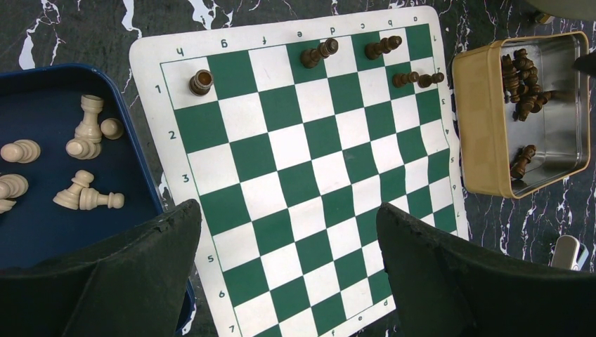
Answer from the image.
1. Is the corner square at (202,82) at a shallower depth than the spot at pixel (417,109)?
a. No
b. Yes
b
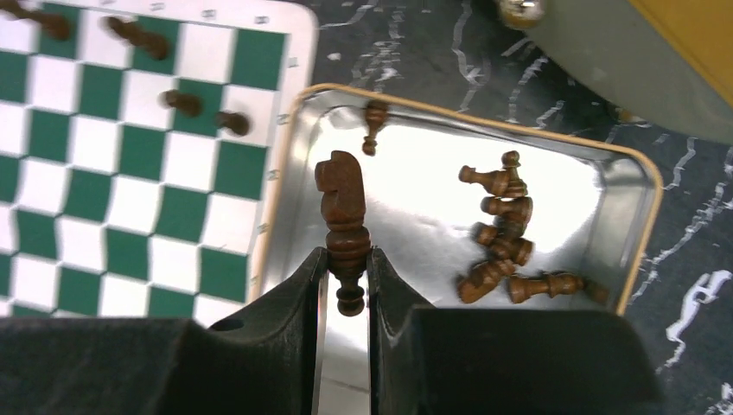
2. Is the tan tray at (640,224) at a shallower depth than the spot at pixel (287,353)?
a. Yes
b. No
b
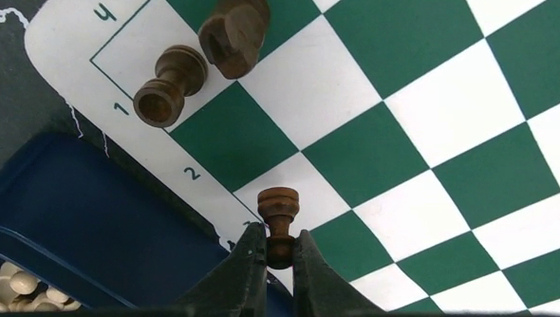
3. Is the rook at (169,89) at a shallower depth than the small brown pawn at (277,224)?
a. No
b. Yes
b
